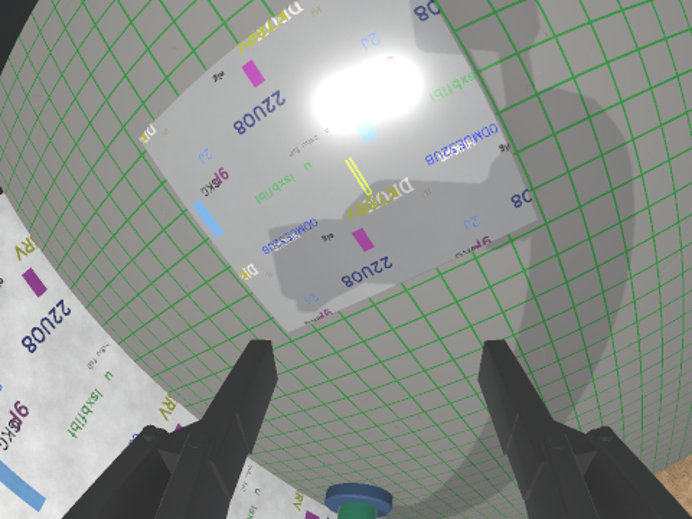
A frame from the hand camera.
I need to know which is nearer the camera, the spot at <614, 325> or the box at pixel <340, 154>. Answer: the box at pixel <340, 154>
Give the depth of the spot at <375, 68> relative to the camera. [cm] Answer: 11.4 centimeters
Could you estimate how far the spot at <568, 276> is from the camera (cm)? Answer: 21.5 centimeters
